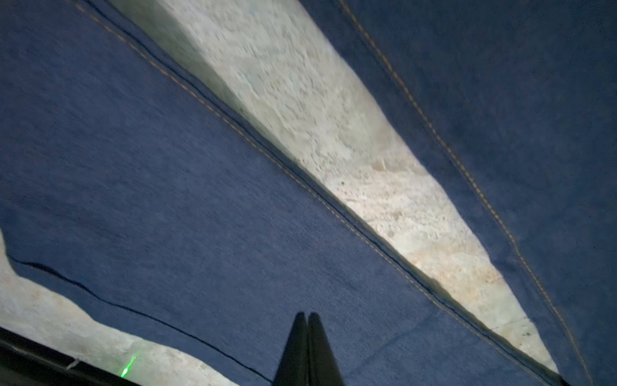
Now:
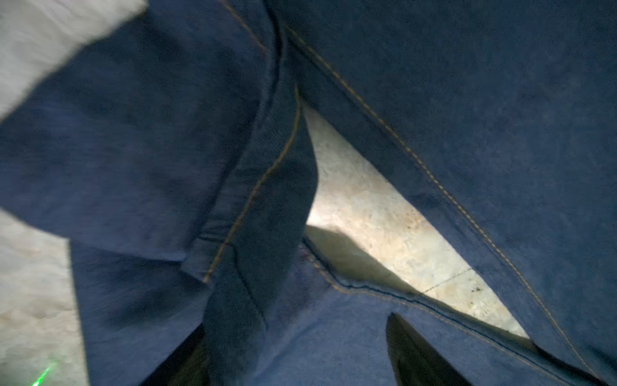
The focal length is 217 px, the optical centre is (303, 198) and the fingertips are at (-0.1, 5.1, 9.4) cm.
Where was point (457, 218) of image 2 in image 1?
[528, 282]
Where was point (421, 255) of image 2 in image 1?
[490, 303]
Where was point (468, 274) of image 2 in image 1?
[522, 321]
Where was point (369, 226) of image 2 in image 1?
[457, 277]
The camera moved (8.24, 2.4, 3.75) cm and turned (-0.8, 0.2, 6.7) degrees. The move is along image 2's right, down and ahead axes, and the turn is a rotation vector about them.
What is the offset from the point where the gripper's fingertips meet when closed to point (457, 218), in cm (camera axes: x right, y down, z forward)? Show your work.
In image 1: (528, 282)
Lens distortion: small
Without the rotation = (528, 282) rotated by (0.8, -0.2, -6.7) degrees = (533, 252)
Parallax in x = 533 - 457 = 76 px
Pixels from centre = 533 - 303 = 230 px
Depth = (focal length * move right - pixels from centre * move ahead) / parallax = (217 * 8.24 - 230 * 3.75) / 76 = (1788.08 - 862.5) / 76 = 925.58 / 76 = 12.2 cm
Right of the camera = (x - centre x) * depth / focal length = (457 - 303) * 12.2 / 217 = 8.7 cm
Down from the camera = (y - centre y) * depth / focal length = (218 - 198) * 12.2 / 217 = 1.1 cm
Offset = (right, down, depth) - fingertips = (8.7, 1.1, 12.2) - (-0.1, 5.1, 9.4) = (8.8, -4.0, 2.8) cm
Would closing now pinch that exact spot? no
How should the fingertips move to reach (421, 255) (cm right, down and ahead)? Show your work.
In image 1: (490, 303)
Lens distortion: small
Without the rotation = (490, 303) rotated by (0.8, -0.2, -6.7) degrees = (498, 277)
Parallax in x = 498 - 421 = 77 px
Pixels from centre = 498 - 303 = 195 px
Depth = (focal length * move right - pixels from centre * move ahead) / parallax = (217 * 8.24 - 195 * 3.75) / 77 = (1788.08 - 731.25) / 77 = 1056.83 / 77 = 13.7 cm
Right of the camera ~ 7.4 cm
Down from the camera ~ 3.4 cm
Offset = (right, down, depth) - fingertips = (7.4, 3.4, 13.7) - (-0.1, 5.1, 9.4) = (7.5, -1.7, 4.3) cm
Would closing now pinch that exact spot? no
